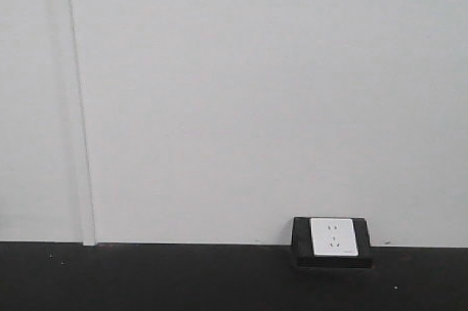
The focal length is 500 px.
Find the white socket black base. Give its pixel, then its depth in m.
(340, 242), 0.996 m
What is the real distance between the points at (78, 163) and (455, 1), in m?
0.747
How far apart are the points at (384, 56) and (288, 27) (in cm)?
18.7
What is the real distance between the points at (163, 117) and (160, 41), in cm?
13.9
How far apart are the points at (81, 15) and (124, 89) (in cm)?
14.7
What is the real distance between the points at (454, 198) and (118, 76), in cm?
71.5
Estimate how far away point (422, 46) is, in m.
0.908
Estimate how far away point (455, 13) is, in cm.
88.1
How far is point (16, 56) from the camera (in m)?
0.944
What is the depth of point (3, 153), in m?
1.027
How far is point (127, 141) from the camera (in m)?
0.995
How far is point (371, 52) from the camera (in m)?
0.918
